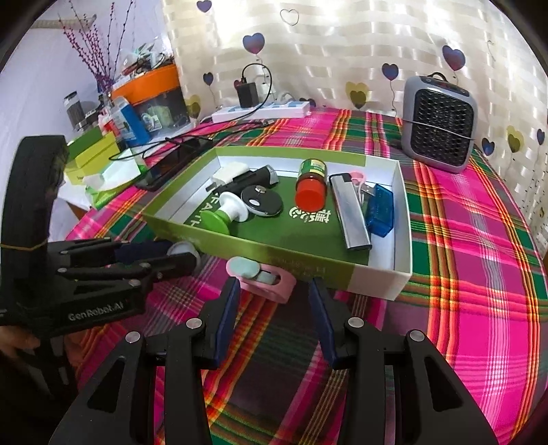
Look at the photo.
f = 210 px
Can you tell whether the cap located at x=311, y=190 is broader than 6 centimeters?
No
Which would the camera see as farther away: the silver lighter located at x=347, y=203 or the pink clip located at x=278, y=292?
The silver lighter
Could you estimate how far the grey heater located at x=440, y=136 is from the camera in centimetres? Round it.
20 centimeters
